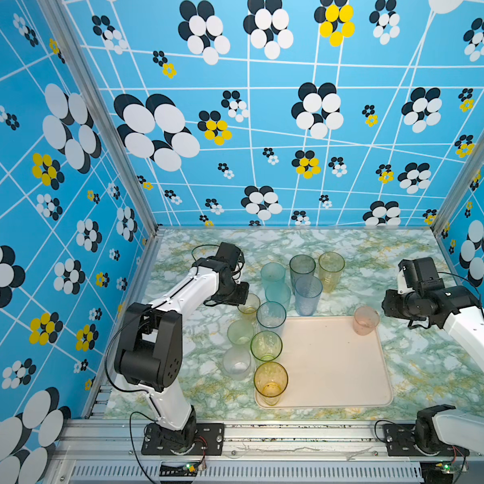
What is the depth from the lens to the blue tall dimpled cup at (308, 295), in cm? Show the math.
True size: about 14.0 cm
Edges: (308, 274), (308, 316)
Size in pixels = 316 - 274 = 42 px
Focal length: about 300 px
Depth = focal length * true size / size in pixels = 300 * 14.0 / 42 = 100.0 cm
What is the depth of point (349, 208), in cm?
120.2
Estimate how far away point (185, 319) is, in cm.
55.2
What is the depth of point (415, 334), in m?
0.93
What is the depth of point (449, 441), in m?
0.61
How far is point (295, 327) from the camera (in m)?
0.95
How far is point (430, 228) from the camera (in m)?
1.24
